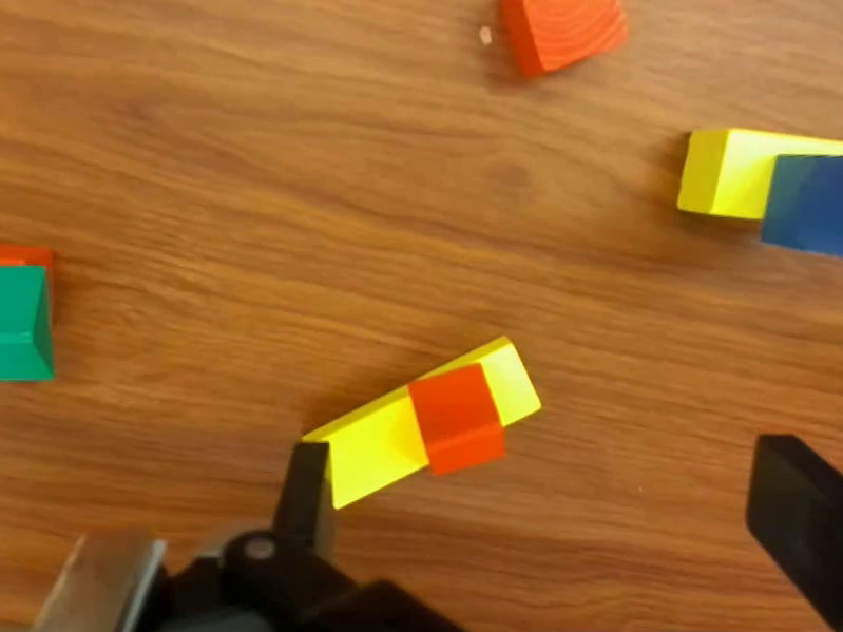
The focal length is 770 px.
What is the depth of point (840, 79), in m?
0.287
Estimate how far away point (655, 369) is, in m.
0.317
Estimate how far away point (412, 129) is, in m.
0.281
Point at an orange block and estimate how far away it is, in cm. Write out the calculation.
Position in the image: (453, 397)
Edge pixels: (444, 374), (471, 465)
Span in the image = √((471 - 444)² + (465 - 374)²) = 95 px
Physical span ≈ 3.5 cm
Distance = focal length × physical span / span in the image = 770 × 3.5 / 95 = 28.4 cm
